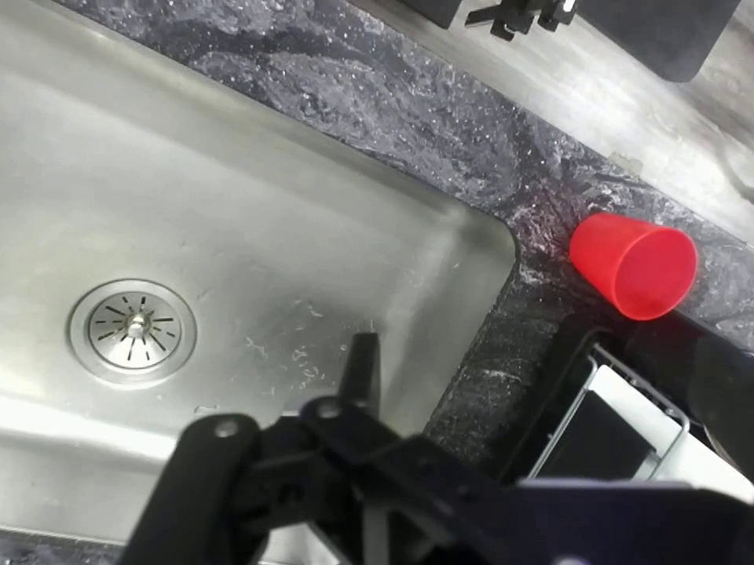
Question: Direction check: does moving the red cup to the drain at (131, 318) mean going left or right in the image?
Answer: Left

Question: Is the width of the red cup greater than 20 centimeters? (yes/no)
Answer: No

